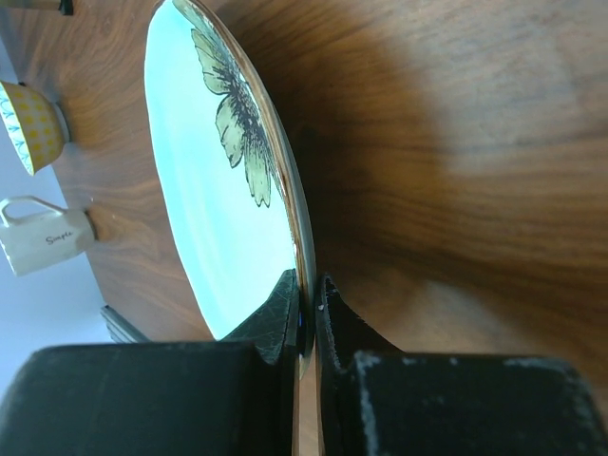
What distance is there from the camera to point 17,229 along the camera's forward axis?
0.51 metres

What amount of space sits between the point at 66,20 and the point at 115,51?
11.4cm

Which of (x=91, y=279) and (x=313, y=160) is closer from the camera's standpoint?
(x=313, y=160)

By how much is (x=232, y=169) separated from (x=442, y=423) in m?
0.17

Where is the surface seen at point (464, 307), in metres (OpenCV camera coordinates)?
(0.057, 0.028, 0.140)

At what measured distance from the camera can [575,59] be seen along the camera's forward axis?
9.2cm

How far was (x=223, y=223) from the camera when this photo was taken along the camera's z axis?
21.9 cm

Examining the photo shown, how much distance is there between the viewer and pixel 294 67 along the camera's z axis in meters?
0.16

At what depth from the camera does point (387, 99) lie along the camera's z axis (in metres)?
0.13

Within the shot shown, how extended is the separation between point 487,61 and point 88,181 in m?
0.54

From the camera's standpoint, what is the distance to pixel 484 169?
0.12 metres

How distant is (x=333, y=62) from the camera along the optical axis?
0.15 metres

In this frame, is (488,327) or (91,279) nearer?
(488,327)

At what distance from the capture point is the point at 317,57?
150mm

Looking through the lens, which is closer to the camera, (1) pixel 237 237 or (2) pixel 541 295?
(2) pixel 541 295

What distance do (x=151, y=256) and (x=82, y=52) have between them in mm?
211

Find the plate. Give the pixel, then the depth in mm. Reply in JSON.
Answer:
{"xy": [199, 190], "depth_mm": 235}

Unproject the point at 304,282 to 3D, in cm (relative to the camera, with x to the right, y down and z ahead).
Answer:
(-0.2, 1.5, 11.8)
